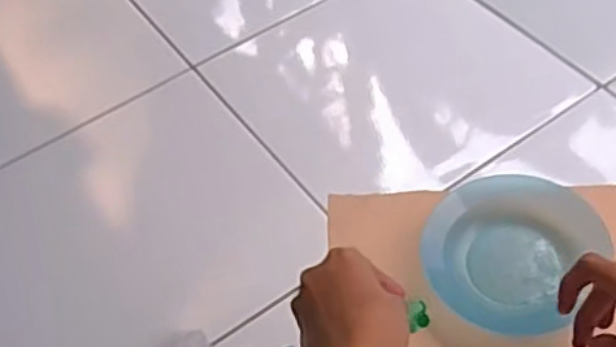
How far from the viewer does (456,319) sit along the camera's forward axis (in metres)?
0.508

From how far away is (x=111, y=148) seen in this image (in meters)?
0.971

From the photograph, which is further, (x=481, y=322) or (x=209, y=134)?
(x=209, y=134)

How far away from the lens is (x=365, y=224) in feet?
1.827

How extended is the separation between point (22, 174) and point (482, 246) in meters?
0.649

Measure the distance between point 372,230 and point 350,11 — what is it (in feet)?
2.093

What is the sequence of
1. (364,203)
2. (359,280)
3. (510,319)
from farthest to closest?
(364,203)
(510,319)
(359,280)

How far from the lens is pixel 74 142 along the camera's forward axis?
0.978 metres

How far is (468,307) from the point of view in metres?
0.514

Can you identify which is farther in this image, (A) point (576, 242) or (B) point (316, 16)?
(B) point (316, 16)

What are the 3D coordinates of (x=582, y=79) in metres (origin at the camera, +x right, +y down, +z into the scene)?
(0.358, -0.122, 0.960)

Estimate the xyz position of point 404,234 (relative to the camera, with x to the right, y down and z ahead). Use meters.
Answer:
(0.070, 0.044, 0.542)

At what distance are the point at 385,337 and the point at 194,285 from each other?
0.499 m

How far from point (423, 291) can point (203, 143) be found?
1.689ft

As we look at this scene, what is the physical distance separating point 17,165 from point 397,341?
733 millimetres

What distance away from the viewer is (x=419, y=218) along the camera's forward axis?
0.548 m

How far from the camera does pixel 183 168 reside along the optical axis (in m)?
0.956

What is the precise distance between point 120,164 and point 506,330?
0.601m

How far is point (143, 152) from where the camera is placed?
969mm

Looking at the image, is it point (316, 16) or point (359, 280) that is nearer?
point (359, 280)

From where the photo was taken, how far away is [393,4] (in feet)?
3.662

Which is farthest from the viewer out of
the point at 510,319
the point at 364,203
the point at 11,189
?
the point at 11,189

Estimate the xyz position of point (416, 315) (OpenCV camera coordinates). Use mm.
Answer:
(70, 91, 479)
